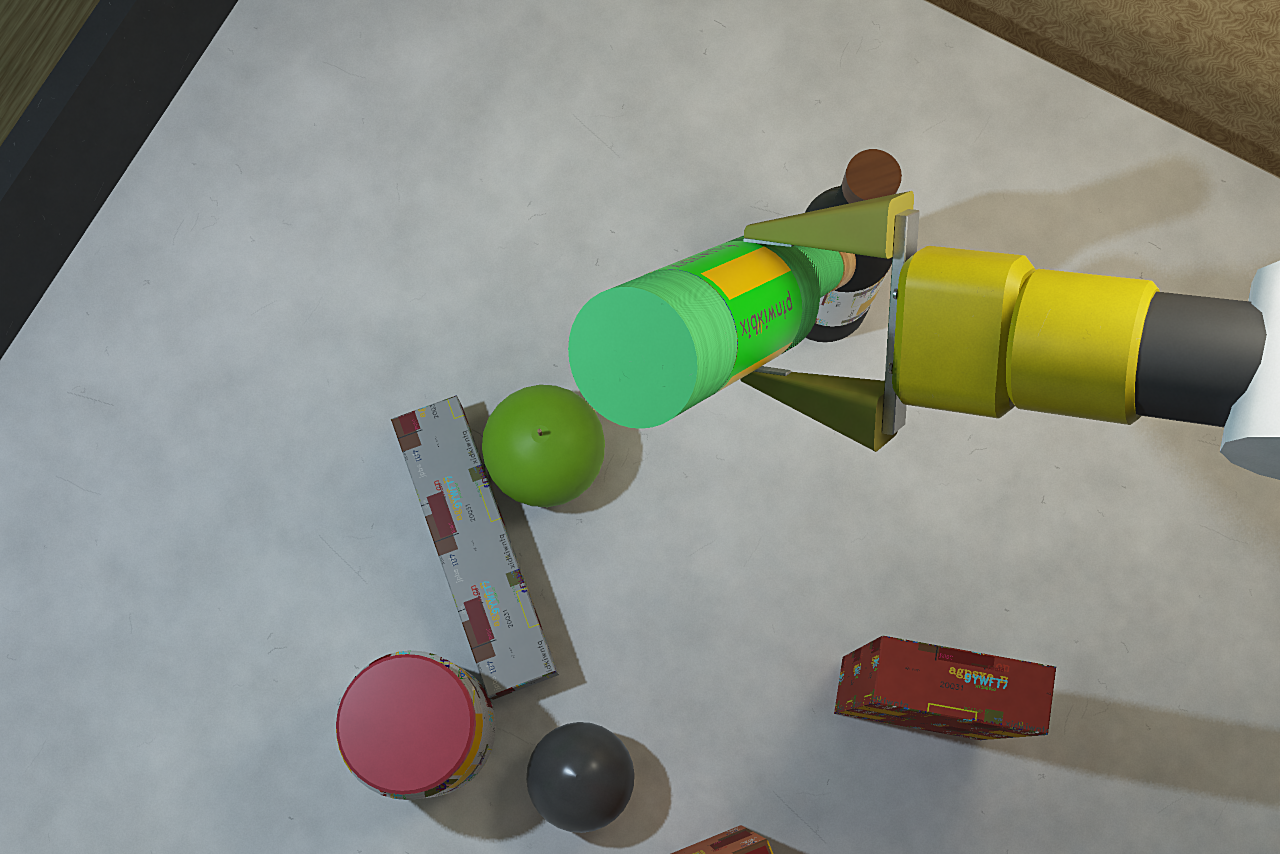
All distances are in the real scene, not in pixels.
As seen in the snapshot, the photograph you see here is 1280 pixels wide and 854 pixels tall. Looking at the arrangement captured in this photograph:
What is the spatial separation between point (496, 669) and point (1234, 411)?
19.85 inches

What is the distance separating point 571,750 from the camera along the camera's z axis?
94.8 cm

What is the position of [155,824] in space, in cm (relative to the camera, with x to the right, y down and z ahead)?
(-30.7, 25.2, 100.0)

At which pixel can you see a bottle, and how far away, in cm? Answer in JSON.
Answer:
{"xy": [697, 326], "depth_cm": 64.2}

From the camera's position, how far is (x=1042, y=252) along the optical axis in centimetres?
108.0

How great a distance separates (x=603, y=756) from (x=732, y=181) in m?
0.403

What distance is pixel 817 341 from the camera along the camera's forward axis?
106.6 cm

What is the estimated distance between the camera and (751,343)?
2.252 feet

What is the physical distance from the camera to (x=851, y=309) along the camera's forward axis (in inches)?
39.12

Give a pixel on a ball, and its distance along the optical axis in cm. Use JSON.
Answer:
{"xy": [580, 777], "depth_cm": 94.1}

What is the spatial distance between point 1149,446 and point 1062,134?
226mm

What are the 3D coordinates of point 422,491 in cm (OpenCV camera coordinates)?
(-13.9, 4.1, 100.6)

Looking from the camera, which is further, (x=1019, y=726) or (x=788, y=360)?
(x=788, y=360)

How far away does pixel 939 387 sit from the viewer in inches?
27.28

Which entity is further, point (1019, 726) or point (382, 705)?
point (382, 705)

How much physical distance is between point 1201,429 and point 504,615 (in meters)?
0.479

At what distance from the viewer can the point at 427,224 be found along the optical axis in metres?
1.084

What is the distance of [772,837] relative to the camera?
0.999 m

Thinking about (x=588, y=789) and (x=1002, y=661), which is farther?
(x=588, y=789)
